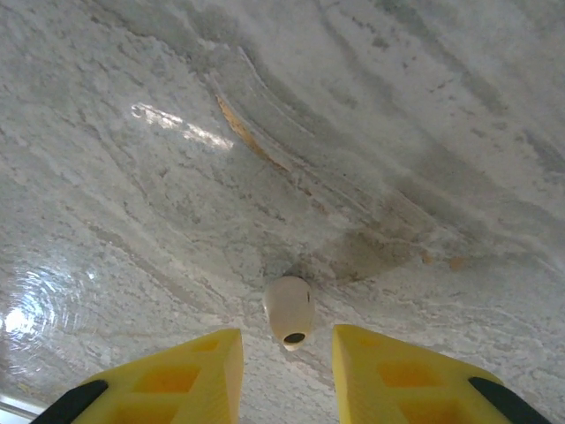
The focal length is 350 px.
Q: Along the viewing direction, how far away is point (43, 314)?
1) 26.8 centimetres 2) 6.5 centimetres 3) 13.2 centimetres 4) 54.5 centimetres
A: 3)
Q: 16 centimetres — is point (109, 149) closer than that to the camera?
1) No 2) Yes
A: 2)
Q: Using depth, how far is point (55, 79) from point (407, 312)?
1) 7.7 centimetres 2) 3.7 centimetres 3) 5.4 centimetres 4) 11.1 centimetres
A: 4)
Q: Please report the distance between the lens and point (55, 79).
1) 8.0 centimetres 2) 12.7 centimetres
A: 1)
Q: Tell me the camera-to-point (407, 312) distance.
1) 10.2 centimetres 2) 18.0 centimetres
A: 1)
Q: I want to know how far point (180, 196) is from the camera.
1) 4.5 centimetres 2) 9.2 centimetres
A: 2)
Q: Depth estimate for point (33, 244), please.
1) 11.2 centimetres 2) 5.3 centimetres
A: 1)
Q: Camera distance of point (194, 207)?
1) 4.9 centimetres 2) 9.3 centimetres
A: 2)
